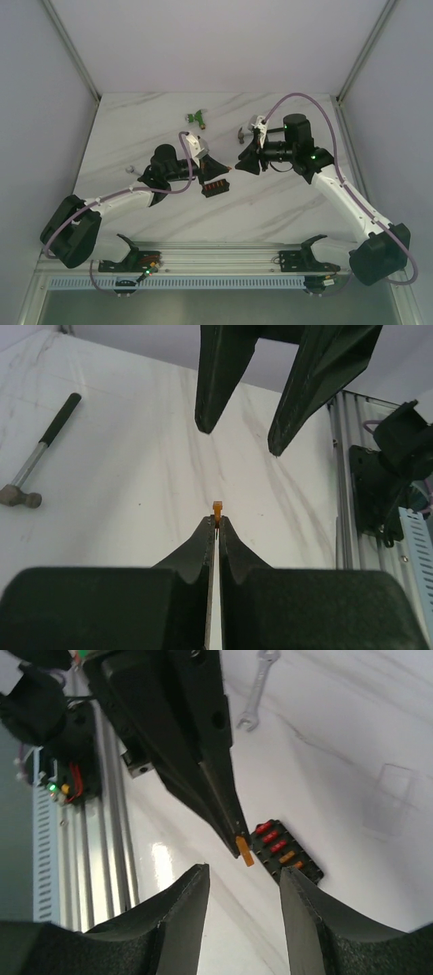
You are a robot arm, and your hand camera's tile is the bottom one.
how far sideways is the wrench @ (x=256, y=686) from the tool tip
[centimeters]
right: 1.5
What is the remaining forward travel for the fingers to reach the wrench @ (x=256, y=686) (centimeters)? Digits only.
42.6
